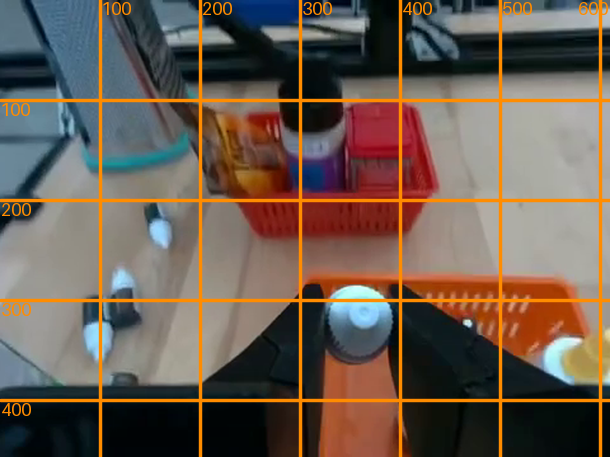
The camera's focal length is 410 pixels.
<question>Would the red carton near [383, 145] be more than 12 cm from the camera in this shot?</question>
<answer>yes</answer>
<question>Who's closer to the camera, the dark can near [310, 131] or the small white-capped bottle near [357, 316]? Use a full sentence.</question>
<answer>Of the dark can near [310, 131] and the small white-capped bottle near [357, 316], nearest the camera position is the small white-capped bottle.</answer>
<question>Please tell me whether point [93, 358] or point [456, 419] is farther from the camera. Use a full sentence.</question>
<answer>Between point [93, 358] and point [456, 419], the one lying at greater depth is point [93, 358].</answer>
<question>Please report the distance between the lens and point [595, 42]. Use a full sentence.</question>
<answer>The z-distance from the camera to point [595, 42] is 49.9 cm.</answer>
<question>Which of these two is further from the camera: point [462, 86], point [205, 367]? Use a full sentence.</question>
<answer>Between point [462, 86] and point [205, 367], the more distant from the lens is point [462, 86].</answer>
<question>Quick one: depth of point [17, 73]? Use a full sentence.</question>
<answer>Point [17, 73] lies at roughly 56.8 cm from the camera.</answer>
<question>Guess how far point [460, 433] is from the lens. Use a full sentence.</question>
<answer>The z-distance from the camera to point [460, 433] is 5.9 cm.</answer>
